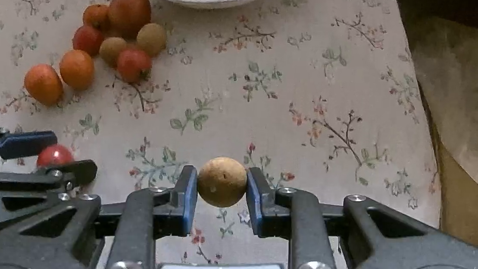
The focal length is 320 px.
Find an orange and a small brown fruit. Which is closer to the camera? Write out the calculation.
Orange: pixel (76, 68), depth ≈ 25.5 cm
Small brown fruit: pixel (222, 178), depth ≈ 13.6 cm
Depths: 13.6 < 25.5
Closer: small brown fruit
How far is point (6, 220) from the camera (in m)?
0.110
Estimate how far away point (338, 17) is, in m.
0.303
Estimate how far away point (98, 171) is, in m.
0.228
